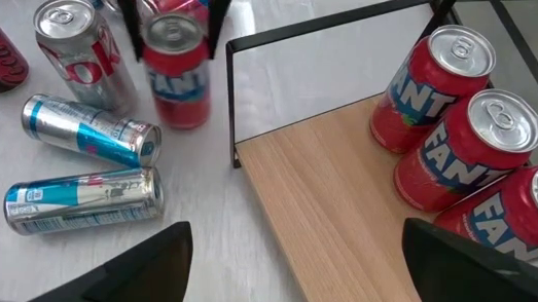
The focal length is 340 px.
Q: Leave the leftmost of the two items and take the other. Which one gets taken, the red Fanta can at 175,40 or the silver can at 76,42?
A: the red Fanta can
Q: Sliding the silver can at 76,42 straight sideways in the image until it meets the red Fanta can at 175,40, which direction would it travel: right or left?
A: right
